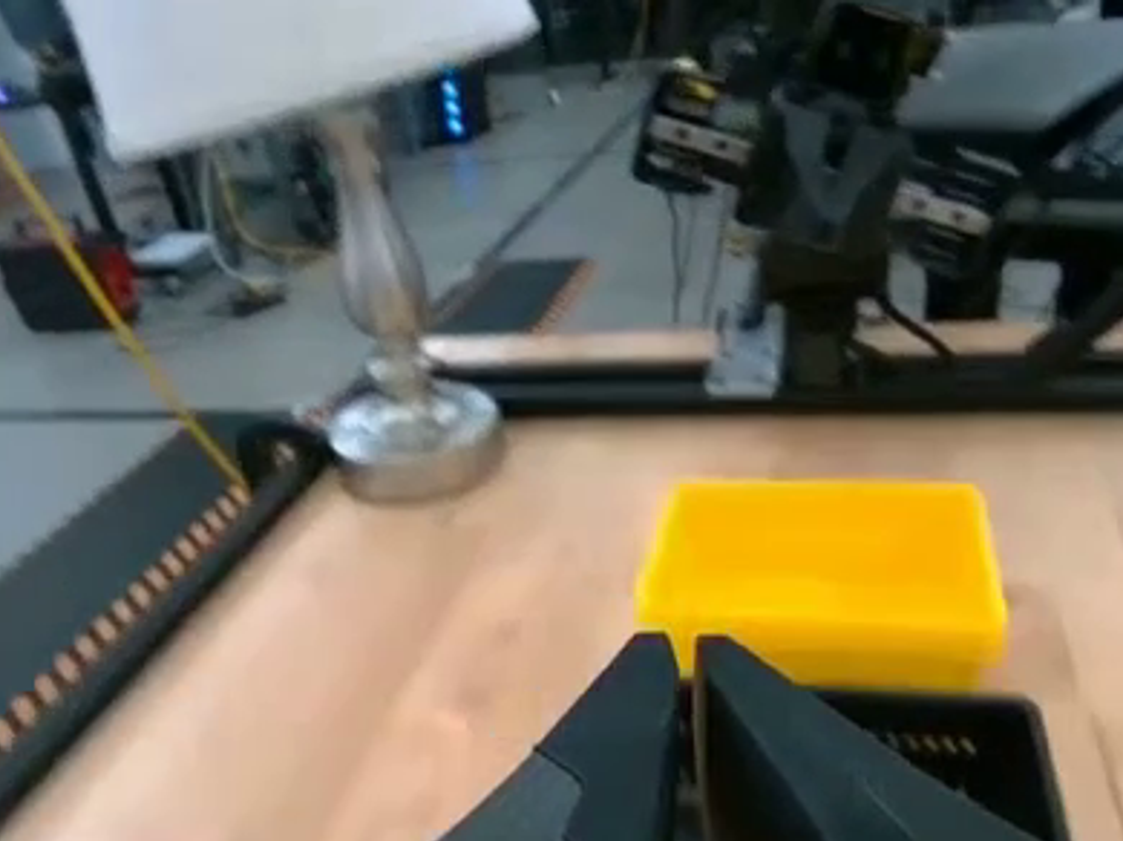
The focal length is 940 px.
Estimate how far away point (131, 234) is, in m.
4.762
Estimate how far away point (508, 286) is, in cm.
370.5
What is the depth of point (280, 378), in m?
3.241
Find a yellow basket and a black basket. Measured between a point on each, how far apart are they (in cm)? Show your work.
Yellow basket: pixel (833, 571), depth ≈ 48.1 cm
Black basket: pixel (968, 735), depth ≈ 34.8 cm
Gap in the image plane ≈ 5.8 cm
Depth gap = 48.1 - 34.8 = 13.3 cm
Straight-line distance = √(gap in the image plane² + depth gap²) = √(5.8² + 13.3²) = 14.5 cm
